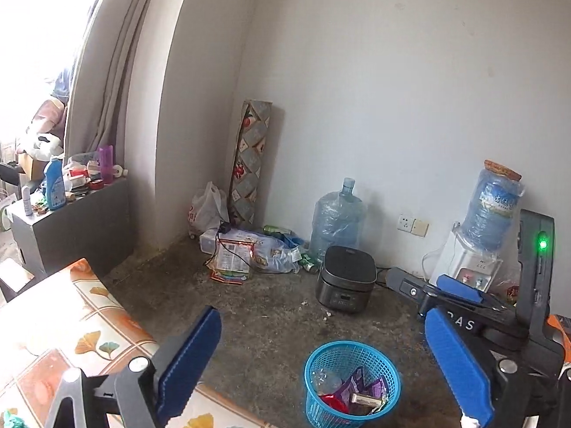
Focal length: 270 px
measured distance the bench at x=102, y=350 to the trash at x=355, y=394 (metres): 0.569
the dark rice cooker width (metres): 0.229
